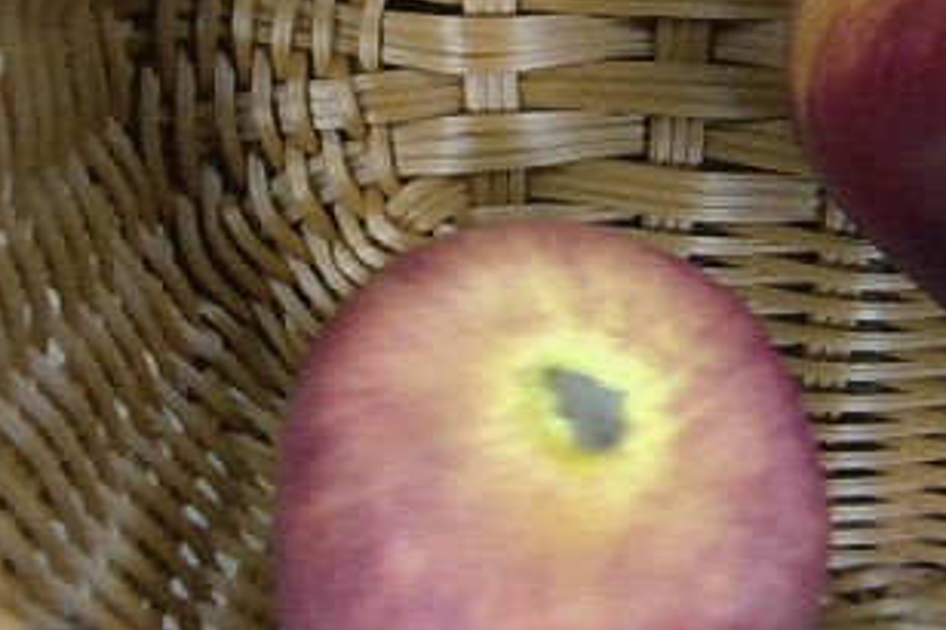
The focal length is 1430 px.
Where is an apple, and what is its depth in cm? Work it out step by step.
Position in the image: (548, 523)
Edge pixels: (274, 540), (827, 540)
Apparent size = 827 − 274 = 553 px
True size ≈ 6.8 cm
Distance from the camera = focal length × true size ÷ apparent size = 1430 × 6.8 ÷ 553 = 17.6 cm
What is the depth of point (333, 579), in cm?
16.9
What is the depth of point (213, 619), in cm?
20.5
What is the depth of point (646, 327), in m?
0.176
